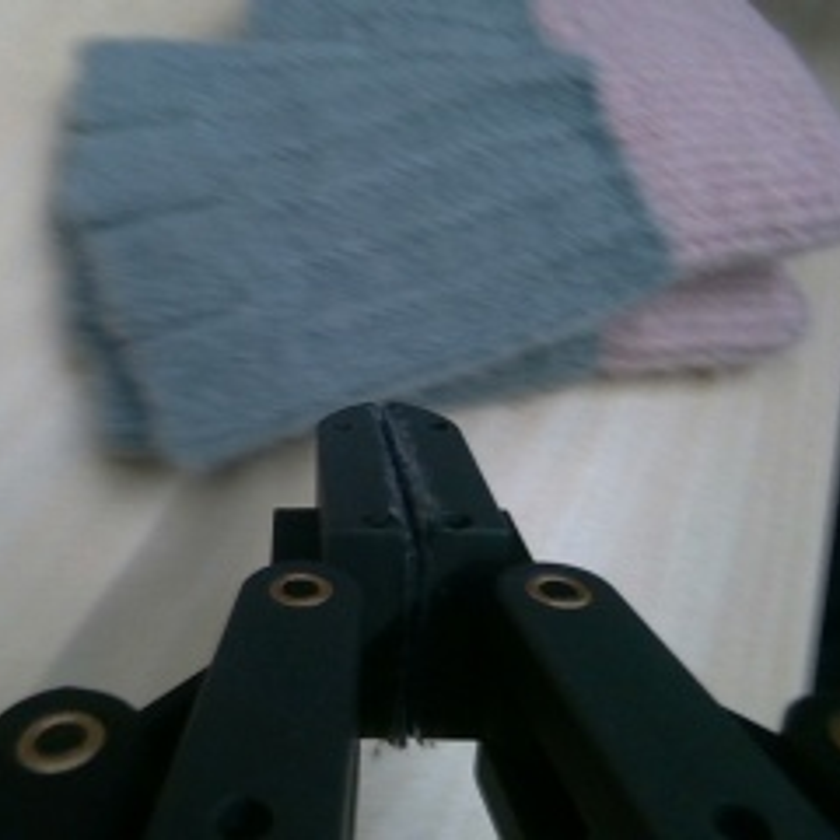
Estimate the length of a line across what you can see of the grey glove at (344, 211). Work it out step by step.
Real span ≈ 15.4 cm
Opposite edges: (67, 266), (833, 117)
Span in the image = sqrt((833 - 67)^2 + (266 - 117)^2) = 780 px
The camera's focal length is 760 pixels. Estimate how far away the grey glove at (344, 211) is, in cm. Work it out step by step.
Depth = focal length * real span / span in the image = 760 * 15.4 / 780 = 15.0 cm
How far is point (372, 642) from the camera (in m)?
0.078
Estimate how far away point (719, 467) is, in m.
0.163
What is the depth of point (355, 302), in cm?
14.3
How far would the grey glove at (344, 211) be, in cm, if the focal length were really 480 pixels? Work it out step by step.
Depth = focal length * real span / span in the image = 480 * 15.4 / 780 = 9.5 cm
